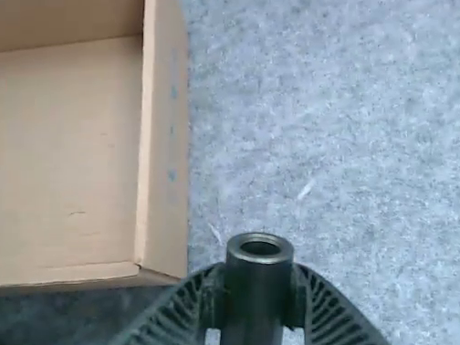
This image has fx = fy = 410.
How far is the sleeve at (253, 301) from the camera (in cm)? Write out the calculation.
Real span ≈ 2.0 cm
Edges: (226, 296), (295, 309)
Apparent span = √((295 - 226)² + (309 - 296)²) = 70 px
Depth = focal length · real span / apparent span = 410 · 2.0 / 70 = 11.7 cm
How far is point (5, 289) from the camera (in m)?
0.180
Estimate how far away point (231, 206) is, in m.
0.217
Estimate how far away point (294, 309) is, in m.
0.117
